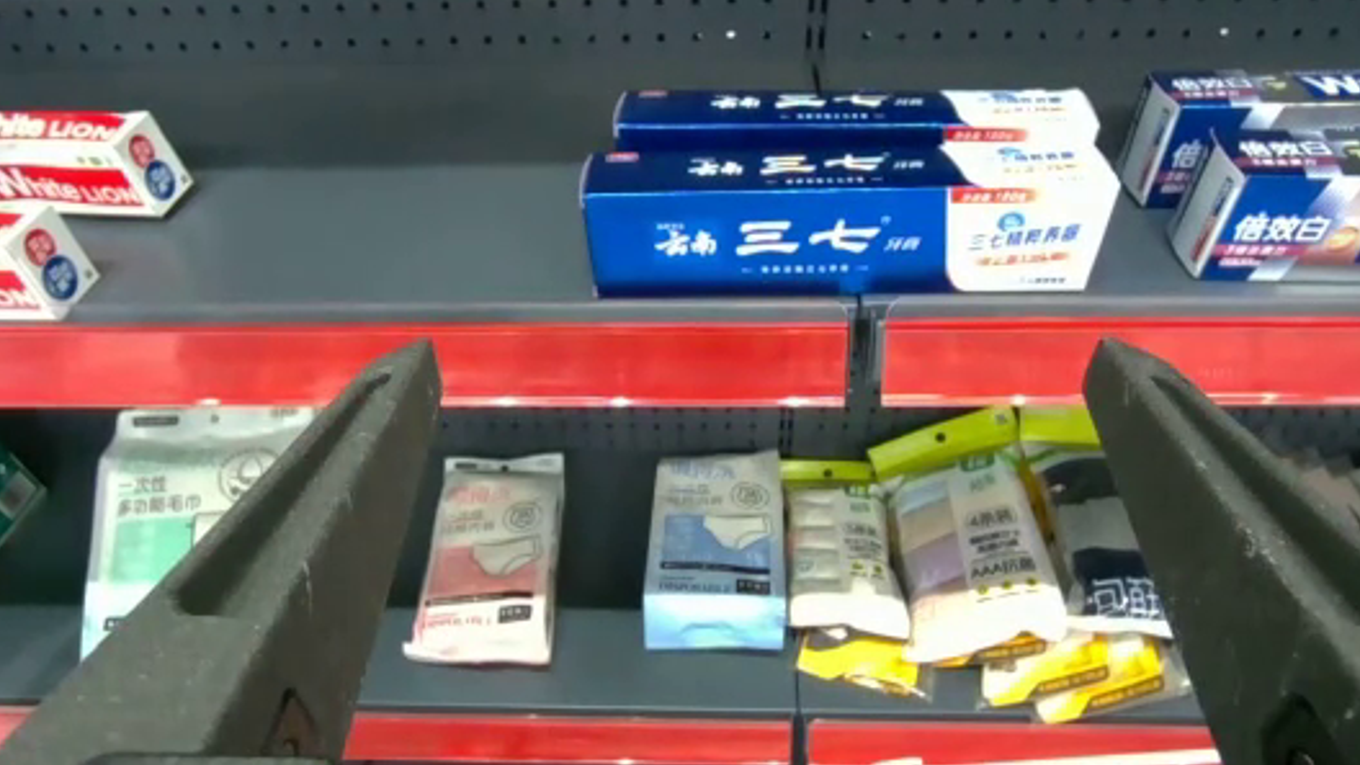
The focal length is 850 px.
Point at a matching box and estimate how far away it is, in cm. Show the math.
Location: (1309, 207)
Opposite edges: (1345, 278), (1347, 134)
Apparent size = √((1347 - 1345)² + (278 - 134)²) = 144 px
True size ≈ 6.5 cm
Distance from the camera = focal length · true size / apparent size = 850 · 6.5 / 144 = 38.4 cm
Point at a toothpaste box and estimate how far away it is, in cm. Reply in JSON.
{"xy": [86, 163], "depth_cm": 43.7}
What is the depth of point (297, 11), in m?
0.597
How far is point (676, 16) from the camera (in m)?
0.590
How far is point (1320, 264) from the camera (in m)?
0.393
